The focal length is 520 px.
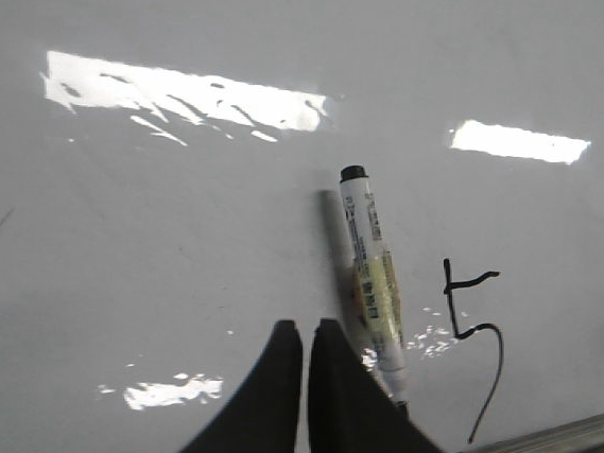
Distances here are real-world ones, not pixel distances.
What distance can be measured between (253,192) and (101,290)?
82 mm

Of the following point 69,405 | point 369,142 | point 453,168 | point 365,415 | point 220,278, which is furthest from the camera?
point 453,168

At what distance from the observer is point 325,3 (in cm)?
29.5

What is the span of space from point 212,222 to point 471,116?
198 millimetres

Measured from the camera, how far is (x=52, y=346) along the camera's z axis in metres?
0.206

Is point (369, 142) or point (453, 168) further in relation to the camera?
point (453, 168)

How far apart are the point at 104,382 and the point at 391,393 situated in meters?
0.139

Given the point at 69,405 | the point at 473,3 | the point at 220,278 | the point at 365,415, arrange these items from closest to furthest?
the point at 365,415, the point at 69,405, the point at 220,278, the point at 473,3

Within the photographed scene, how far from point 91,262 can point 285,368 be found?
15.2 cm

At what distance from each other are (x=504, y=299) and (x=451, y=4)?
0.199 metres

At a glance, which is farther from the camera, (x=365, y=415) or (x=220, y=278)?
(x=220, y=278)

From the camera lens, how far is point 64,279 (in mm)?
211

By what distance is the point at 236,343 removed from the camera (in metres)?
0.241

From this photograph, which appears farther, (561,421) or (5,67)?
(561,421)

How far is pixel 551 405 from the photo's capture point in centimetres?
33.9

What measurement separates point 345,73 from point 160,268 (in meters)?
0.152

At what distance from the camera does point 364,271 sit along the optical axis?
0.871 feet

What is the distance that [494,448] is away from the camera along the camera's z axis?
12.12 inches

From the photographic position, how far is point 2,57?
0.210 metres

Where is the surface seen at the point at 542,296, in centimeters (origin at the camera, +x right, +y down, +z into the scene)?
(16.1, 4.7, 35.1)

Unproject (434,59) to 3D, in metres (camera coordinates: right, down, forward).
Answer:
(0.086, -0.108, 0.334)

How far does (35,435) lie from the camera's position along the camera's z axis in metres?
0.199

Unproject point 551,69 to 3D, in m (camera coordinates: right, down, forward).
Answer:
(0.191, -0.120, 0.397)
